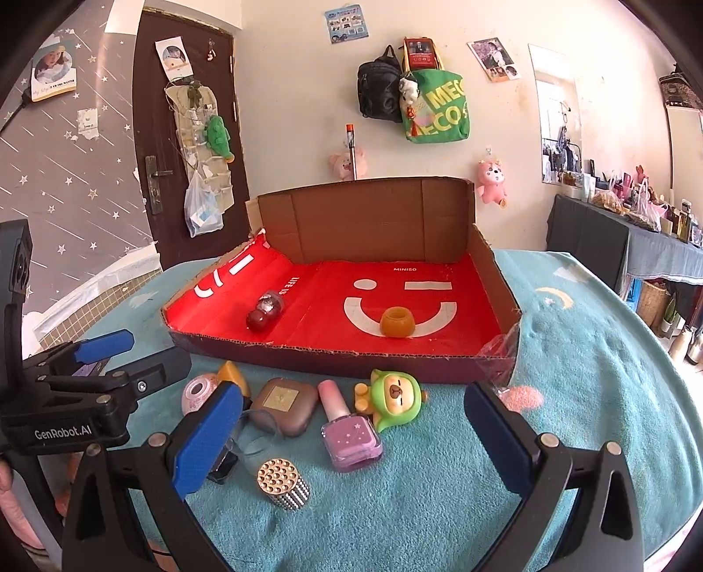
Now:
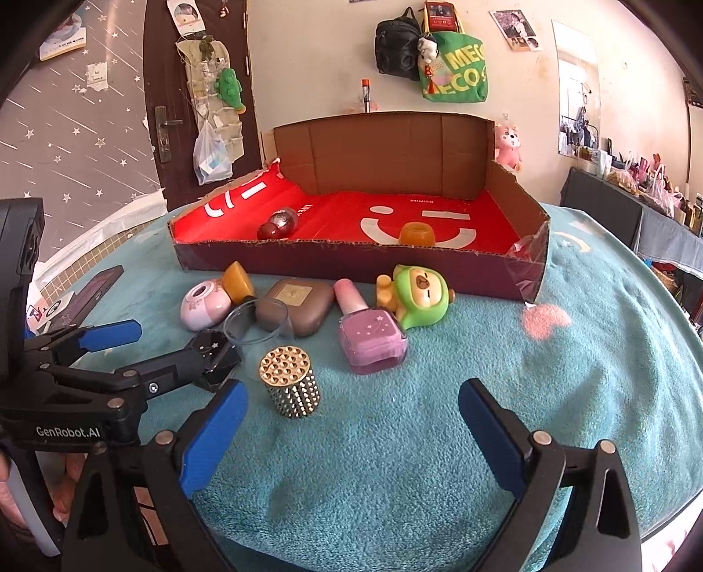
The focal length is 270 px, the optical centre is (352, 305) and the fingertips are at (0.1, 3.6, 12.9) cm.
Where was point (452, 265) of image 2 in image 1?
[425, 367]
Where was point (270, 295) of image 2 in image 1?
[261, 398]
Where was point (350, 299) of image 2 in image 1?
[332, 404]
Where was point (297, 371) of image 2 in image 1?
[288, 482]
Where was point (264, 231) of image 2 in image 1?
[252, 319]
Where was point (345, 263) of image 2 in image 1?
[327, 364]
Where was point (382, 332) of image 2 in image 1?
[359, 440]
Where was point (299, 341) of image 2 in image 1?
[289, 442]
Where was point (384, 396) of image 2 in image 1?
[362, 492]
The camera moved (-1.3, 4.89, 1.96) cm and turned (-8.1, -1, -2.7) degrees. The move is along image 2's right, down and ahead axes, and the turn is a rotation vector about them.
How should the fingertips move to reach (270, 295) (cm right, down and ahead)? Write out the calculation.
Match in image 1: (261, 398)
Lens distortion: too large to triangulate
Depth ≈ 18.9 cm
Right of the camera ≈ -5.9 cm
Down from the camera ≈ -0.8 cm
Offset = (right, down, depth) - fingertips = (-5.9, -0.8, 18.9) - (0.1, 3.6, 12.9) = (-6.0, -4.4, 6.0) cm
Between the fingers? no
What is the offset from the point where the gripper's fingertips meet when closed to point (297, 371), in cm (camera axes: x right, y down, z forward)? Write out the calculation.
Match in image 1: (288, 482)
Lens distortion: too large to triangulate
Depth ≈ 12.0 cm
Right of the camera = (x - centre x) × depth / focal length = (297 - 352) × 12.0 / 270 = -2.4 cm
Down from the camera = (y - centre y) × depth / focal length = (371 - 305) × 12.0 / 270 = 2.9 cm
Offset = (right, down, depth) - fingertips = (-2.4, 2.9, 12.0) - (0.1, 3.6, 12.9) = (-2.5, -0.7, -0.9) cm
Between the fingers? maybe
